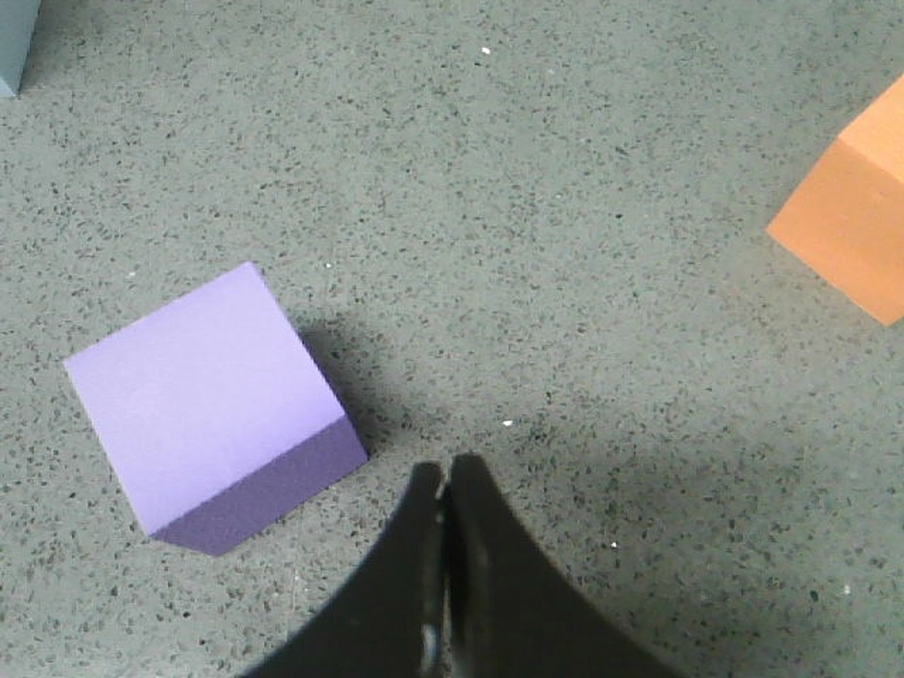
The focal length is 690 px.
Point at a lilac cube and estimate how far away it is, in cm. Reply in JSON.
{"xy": [221, 424], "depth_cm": 19.6}
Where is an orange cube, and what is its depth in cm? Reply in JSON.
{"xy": [839, 222], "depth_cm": 25.6}
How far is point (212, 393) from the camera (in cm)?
20.0
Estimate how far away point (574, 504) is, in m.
0.245
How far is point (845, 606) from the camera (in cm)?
23.2
